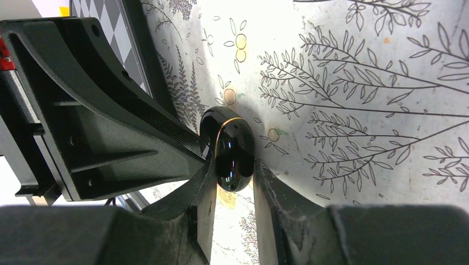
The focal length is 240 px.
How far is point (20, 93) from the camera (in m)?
0.118
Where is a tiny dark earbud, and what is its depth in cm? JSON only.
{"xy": [227, 133], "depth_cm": 13.7}
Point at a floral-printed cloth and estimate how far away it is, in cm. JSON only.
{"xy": [339, 73], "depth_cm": 10.2}
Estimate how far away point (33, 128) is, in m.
0.126
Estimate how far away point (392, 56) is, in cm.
8.5
